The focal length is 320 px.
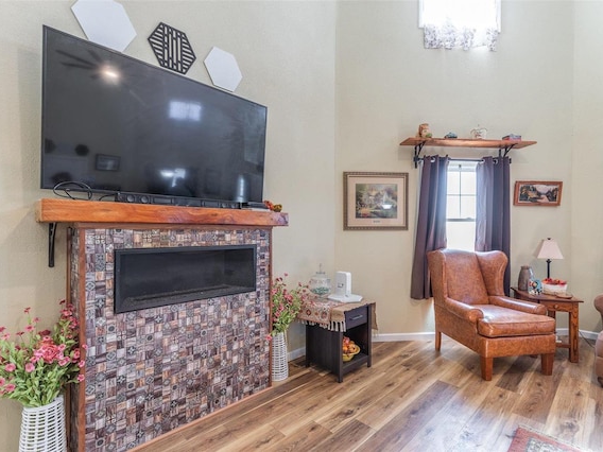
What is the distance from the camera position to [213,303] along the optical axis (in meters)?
2.16

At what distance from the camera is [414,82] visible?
354 centimetres

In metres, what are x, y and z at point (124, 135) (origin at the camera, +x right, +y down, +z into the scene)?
(-1.01, -0.52, 1.81)

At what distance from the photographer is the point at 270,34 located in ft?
9.40

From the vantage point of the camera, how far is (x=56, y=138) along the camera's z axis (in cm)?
161

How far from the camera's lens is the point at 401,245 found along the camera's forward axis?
3.55 m

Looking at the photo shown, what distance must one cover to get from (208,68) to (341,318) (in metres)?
2.21

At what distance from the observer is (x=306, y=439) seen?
191cm

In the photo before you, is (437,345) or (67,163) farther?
(437,345)

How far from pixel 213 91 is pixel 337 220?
181cm

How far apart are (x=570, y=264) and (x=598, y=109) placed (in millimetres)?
1772

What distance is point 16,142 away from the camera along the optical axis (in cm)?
167

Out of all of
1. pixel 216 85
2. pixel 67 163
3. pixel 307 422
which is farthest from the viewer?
pixel 216 85

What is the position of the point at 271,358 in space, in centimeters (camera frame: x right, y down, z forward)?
(-24, 105, 253)

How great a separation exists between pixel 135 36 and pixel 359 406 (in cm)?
292

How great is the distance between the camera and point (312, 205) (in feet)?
10.6

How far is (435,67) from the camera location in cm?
357

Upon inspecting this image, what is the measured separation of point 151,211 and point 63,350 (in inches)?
31.4

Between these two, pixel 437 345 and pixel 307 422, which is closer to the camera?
pixel 307 422

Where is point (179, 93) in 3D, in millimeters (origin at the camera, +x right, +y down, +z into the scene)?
(-783, -850, 2052)

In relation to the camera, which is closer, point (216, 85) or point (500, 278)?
point (216, 85)

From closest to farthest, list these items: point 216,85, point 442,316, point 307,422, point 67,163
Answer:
point 67,163 → point 307,422 → point 216,85 → point 442,316

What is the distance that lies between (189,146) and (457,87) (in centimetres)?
308
